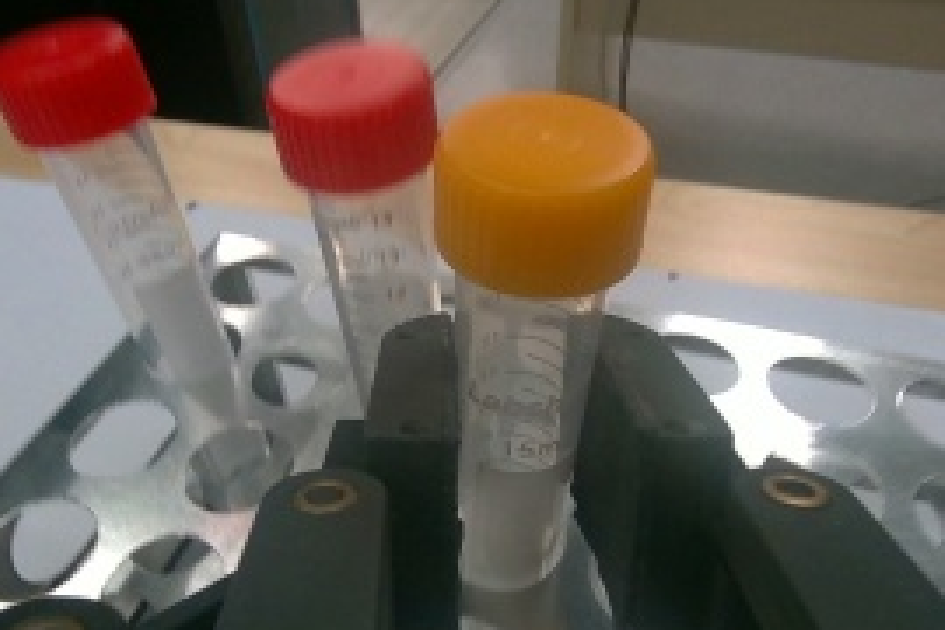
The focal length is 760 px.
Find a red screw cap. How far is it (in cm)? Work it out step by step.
Position in the image: (61, 71)
Edge pixels: (0, 109), (134, 55)
Apparent span = sqrt((134 - 0)**2 + (109 - 55)**2) = 144 px
Real span ~ 2.0 cm
Depth = focal length * real span / apparent span = 760 * 2.0 / 144 = 10.6 cm
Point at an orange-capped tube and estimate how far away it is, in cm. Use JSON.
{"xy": [540, 152], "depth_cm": 6.1}
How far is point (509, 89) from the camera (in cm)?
198.0
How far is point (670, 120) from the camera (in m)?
1.843
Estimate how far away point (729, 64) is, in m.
2.056
